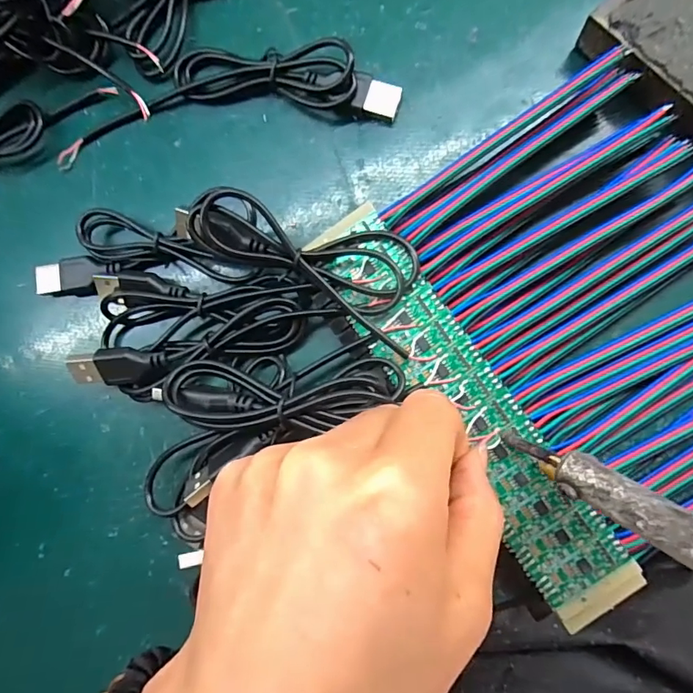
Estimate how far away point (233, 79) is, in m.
0.189
